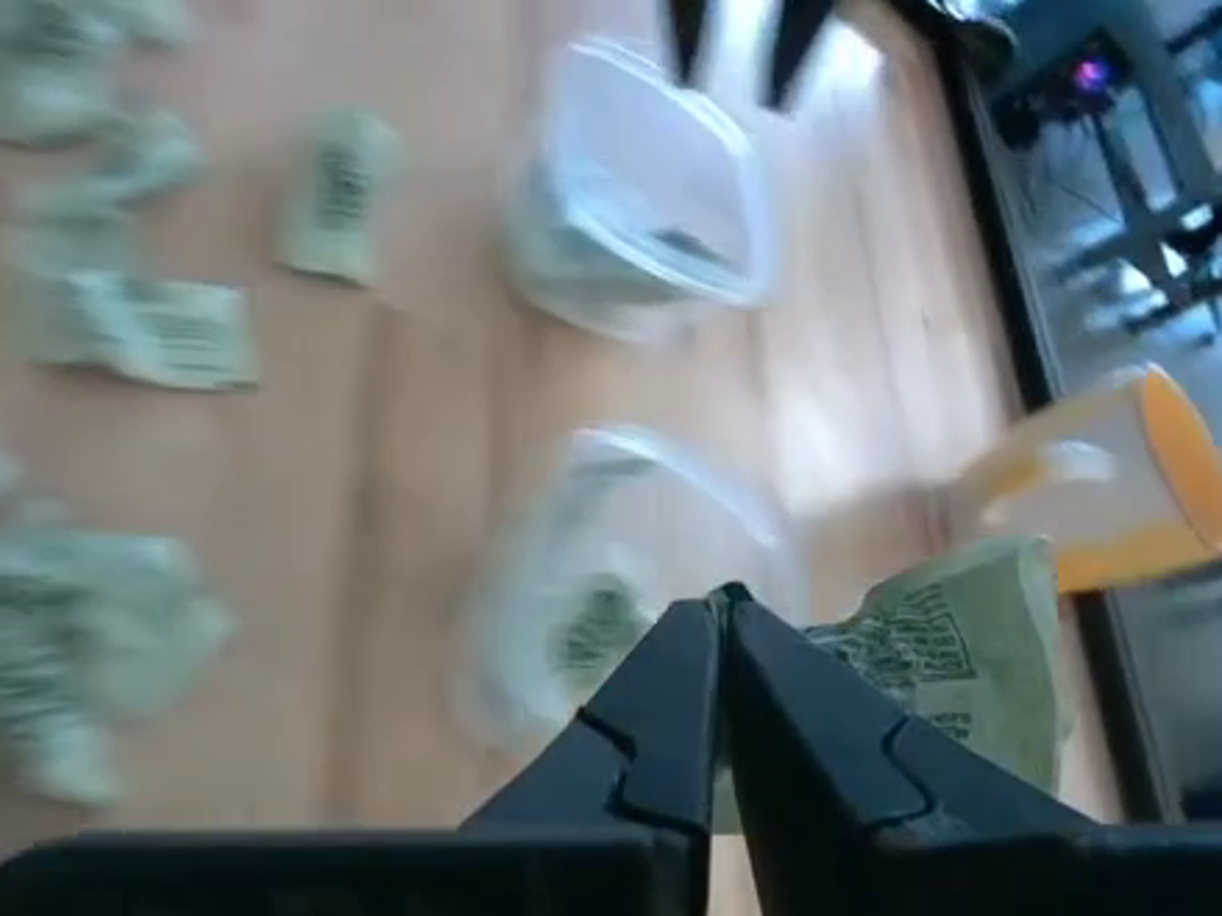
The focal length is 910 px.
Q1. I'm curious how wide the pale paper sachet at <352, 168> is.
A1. 25 millimeters.

